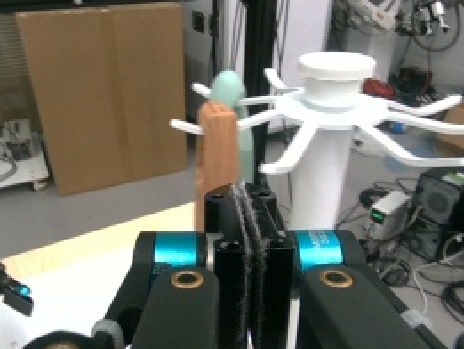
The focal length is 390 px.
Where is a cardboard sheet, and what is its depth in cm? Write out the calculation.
Location: (96, 88)
Edge pixels: (36, 105), (185, 88)
Apparent span = √((185 - 36)² + (105 - 88)²) = 150 px
True span ≈ 73.9 cm
Depth = focal length × true span / apparent span = 390 × 73.9 / 150 = 192.1 cm
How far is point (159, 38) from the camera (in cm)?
185.7
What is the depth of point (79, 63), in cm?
177.7
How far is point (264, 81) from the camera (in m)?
1.395
